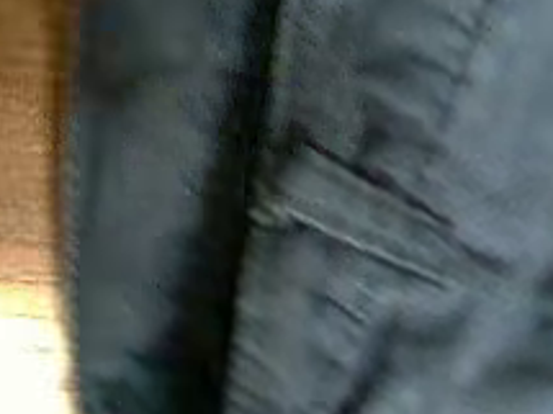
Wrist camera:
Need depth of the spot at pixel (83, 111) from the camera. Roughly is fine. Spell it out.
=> Sixteen centimetres.
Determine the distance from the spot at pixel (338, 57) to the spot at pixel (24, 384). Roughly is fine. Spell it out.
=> Nine centimetres.
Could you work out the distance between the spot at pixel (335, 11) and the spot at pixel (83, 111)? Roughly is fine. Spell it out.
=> Five centimetres.
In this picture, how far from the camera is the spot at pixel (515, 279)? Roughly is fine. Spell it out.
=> Nineteen centimetres.
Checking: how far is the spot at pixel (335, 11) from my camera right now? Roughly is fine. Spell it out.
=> Seventeen centimetres.
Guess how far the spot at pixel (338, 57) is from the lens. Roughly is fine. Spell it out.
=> Seventeen centimetres.
